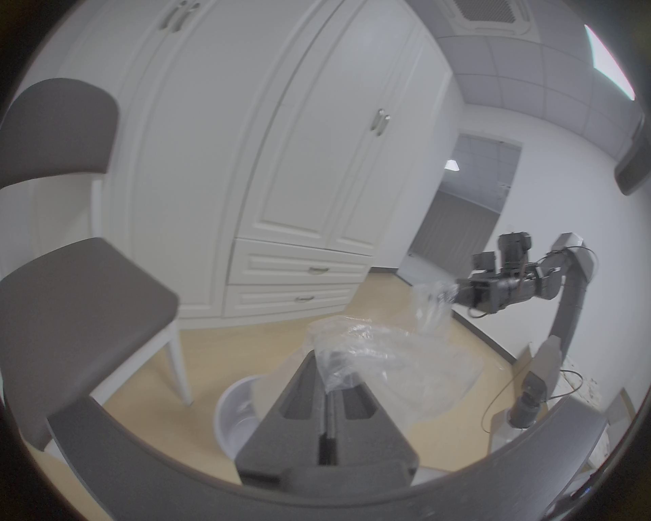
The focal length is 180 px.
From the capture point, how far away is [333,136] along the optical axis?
0.543 meters

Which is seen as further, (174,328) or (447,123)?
(447,123)

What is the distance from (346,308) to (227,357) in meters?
0.872

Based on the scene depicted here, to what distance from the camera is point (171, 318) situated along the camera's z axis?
0.222 meters

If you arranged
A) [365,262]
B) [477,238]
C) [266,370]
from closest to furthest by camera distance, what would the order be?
[266,370]
[365,262]
[477,238]

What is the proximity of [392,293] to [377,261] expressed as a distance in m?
0.489

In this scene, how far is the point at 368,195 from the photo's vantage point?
2.569 ft

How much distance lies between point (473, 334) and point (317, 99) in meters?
2.533

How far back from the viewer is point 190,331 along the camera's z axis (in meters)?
0.604

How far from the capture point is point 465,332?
159.5 cm

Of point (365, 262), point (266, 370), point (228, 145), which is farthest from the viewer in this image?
point (365, 262)

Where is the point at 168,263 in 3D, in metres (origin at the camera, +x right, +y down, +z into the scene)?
(-0.506, 0.006, 0.447)

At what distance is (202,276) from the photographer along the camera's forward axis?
0.539 metres

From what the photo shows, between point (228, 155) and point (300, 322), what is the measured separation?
858 mm

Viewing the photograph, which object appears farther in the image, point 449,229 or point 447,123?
point 449,229

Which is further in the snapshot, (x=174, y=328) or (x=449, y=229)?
(x=449, y=229)

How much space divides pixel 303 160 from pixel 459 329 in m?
2.210

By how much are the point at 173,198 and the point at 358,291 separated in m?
1.485

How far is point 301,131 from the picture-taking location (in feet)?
1.571

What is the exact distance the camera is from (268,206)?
1.837 feet

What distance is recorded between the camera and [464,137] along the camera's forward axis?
231.0cm

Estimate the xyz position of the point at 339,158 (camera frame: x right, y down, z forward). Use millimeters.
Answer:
(53, -387, 604)

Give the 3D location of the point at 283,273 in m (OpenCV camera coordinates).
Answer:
(-0.177, 0.049, 0.726)
